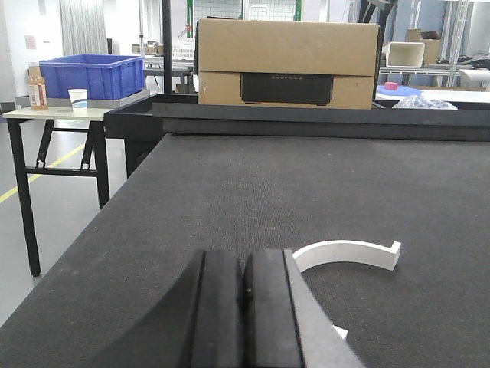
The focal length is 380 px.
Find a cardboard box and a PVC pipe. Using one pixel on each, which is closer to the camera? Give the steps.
Cardboard box: at (287, 63), depth ≈ 95.5 cm
PVC pipe: at (345, 252), depth ≈ 42.4 cm
Compare the depths: 42.4 < 95.5
Closer: PVC pipe
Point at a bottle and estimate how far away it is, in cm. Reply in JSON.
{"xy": [34, 85], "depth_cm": 142.1}
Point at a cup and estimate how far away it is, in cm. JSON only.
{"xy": [77, 98], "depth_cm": 142.6}
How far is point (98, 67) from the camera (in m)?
1.489
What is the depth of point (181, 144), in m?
0.894
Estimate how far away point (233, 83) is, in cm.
96.8
